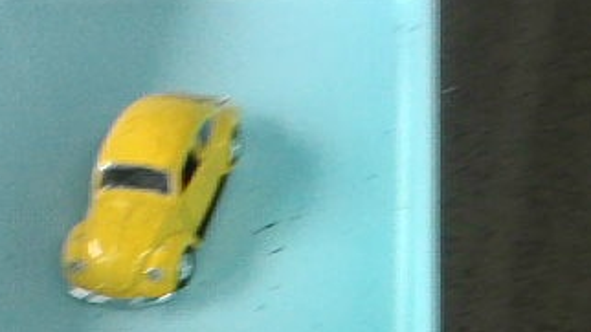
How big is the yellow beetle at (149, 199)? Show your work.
Actual span ~ 9.2 cm
Edges: (109, 299), (192, 95)
Span in the image = sqrt((192 - 109)**2 + (299 - 95)**2) = 220 px
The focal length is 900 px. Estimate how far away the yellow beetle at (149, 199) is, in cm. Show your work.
Depth = focal length * actual span / span in the image = 900 * 9.2 / 220 = 37.6 cm
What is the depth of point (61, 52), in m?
0.458
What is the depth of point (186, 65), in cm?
45.1
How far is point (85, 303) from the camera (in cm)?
36.3
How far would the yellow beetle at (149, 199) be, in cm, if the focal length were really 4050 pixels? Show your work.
Depth = focal length * actual span / span in the image = 4050 * 9.2 / 220 = 169.4 cm
